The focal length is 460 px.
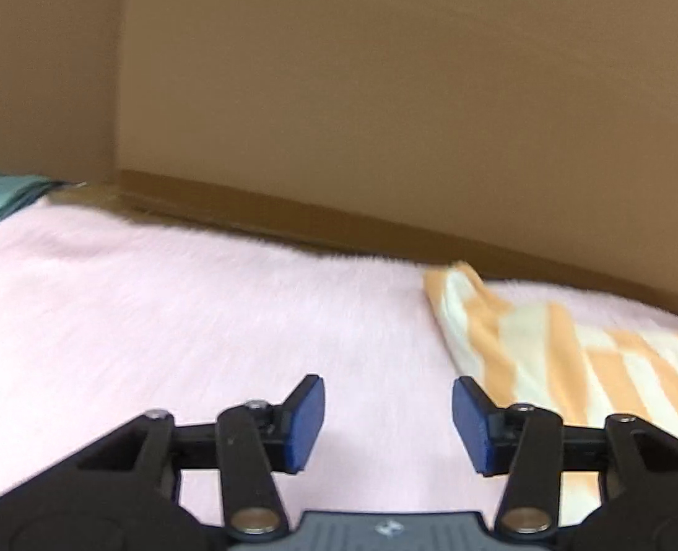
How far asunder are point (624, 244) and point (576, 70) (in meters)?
0.14

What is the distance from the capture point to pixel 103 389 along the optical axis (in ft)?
0.46

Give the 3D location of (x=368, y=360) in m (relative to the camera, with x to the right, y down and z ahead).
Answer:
(0.011, 0.034, 0.182)

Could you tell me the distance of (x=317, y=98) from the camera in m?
0.26

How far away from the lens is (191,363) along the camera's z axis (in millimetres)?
160

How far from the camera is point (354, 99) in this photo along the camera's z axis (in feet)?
0.84

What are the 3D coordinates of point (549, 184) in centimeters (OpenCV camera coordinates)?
(13.7, -6.1, 27.7)

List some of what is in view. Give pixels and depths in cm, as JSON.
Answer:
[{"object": "pink fleece blanket", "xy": [144, 333], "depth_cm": 16.7}]

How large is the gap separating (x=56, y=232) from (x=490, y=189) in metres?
0.26

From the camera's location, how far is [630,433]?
0.09 metres

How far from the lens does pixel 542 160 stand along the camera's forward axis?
26.8 cm

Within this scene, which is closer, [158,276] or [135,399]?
[135,399]

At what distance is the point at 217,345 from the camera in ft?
0.56

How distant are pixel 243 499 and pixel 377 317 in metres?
0.14

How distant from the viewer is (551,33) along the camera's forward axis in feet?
0.72

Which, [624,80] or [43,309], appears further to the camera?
[624,80]

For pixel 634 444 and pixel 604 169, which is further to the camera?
pixel 604 169

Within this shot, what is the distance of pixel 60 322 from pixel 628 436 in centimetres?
19.2
